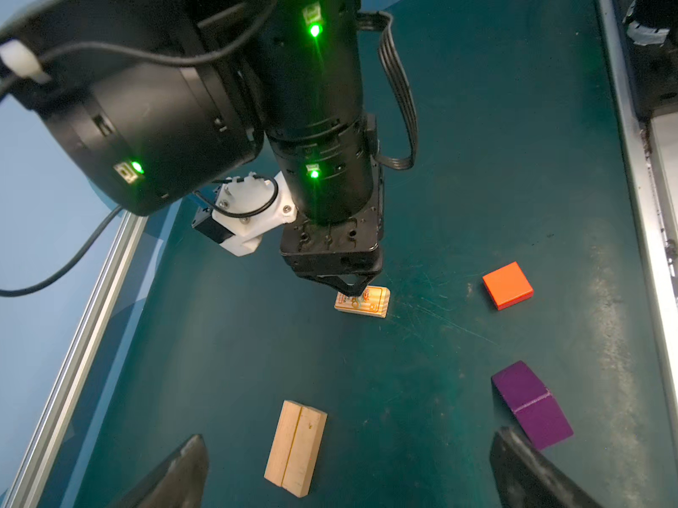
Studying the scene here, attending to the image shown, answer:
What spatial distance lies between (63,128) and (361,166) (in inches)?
4.72

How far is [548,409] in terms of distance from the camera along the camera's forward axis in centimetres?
19.5

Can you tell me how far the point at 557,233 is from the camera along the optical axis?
260mm

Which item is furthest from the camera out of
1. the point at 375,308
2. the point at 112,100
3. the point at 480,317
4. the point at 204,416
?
the point at 204,416

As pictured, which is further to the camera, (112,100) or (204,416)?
(204,416)

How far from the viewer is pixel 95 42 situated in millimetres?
96

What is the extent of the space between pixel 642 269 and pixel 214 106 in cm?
31.5

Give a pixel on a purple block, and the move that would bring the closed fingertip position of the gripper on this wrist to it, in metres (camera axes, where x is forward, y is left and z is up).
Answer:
(532, 404), offset (0.106, -0.140, -0.043)

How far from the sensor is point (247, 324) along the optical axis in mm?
401

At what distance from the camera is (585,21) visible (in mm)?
338

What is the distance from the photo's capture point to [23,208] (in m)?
0.455

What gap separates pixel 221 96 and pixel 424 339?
0.815 ft

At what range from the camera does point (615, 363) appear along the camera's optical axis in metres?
0.203

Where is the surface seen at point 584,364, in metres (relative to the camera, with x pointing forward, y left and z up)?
(0.212, -0.193, -0.081)

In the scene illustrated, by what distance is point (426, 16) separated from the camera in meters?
0.482

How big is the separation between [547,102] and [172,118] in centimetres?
37.1

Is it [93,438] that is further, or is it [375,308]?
[93,438]

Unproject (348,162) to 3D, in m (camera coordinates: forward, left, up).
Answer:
(0.153, -0.005, 0.044)
